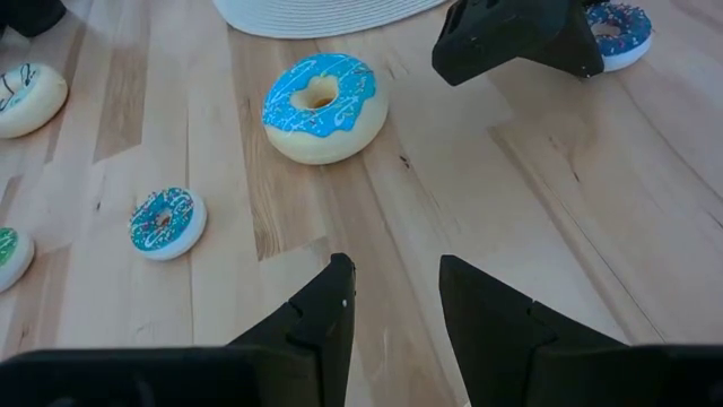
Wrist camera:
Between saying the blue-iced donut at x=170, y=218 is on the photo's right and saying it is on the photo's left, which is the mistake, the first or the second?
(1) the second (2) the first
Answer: (2)
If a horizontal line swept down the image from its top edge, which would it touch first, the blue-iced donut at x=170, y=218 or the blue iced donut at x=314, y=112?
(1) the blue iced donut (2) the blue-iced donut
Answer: (1)
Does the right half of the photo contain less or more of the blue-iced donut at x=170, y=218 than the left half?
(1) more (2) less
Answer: (2)
